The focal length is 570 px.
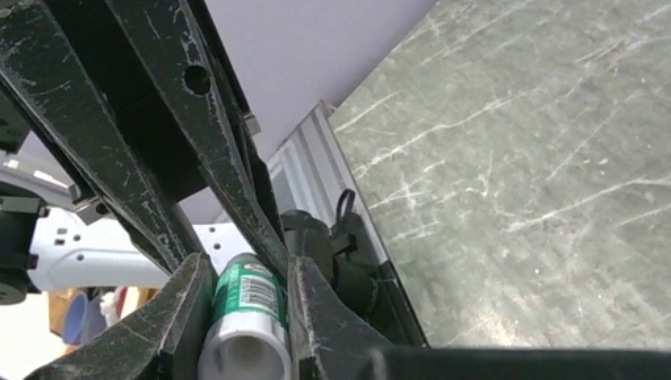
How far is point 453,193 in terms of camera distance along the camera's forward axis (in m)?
0.58

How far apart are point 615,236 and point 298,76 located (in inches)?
17.12

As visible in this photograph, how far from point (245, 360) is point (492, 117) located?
0.50 metres

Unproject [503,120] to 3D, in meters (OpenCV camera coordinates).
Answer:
(0.159, -0.067, 0.568)

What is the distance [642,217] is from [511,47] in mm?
227

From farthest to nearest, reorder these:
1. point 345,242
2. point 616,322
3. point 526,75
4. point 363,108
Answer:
point 363,108
point 345,242
point 526,75
point 616,322

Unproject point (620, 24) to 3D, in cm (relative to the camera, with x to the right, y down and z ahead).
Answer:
(24.3, -14.3, 51.6)

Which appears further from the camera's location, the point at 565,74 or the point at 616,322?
the point at 565,74

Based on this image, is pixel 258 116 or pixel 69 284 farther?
pixel 258 116

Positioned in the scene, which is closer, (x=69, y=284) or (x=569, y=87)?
(x=69, y=284)

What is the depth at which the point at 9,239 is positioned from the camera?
17.69 inches

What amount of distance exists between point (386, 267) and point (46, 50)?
0.48 meters

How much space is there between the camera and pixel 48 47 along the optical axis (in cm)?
15.1

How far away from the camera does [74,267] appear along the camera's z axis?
18.00 inches

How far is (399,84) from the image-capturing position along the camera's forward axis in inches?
27.37

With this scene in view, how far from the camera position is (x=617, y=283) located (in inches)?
17.28

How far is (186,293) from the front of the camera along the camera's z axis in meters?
0.12

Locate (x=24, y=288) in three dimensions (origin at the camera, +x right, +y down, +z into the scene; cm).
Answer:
(-26.4, 8.4, 45.9)

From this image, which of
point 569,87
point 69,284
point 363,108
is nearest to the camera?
point 69,284

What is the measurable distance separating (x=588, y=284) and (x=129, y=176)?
1.274 ft

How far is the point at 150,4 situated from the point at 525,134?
0.45m

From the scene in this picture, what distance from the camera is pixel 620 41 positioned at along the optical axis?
510mm

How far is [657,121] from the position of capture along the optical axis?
0.46m
